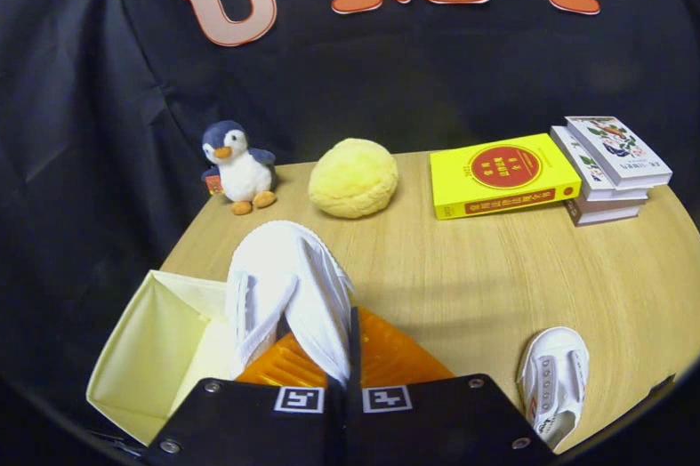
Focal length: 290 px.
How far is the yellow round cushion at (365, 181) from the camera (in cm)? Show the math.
Real size ≈ 14.7 cm
Opposite edges: (313, 168), (395, 189)
Size in pixels = √((395 - 313)² + (189 - 168)²) = 85 px
Depth = focal length × real size / size in pixels = 290 × 14.7 / 85 = 50.2 cm
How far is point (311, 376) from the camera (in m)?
0.08
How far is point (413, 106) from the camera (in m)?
0.67
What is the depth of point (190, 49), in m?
0.71
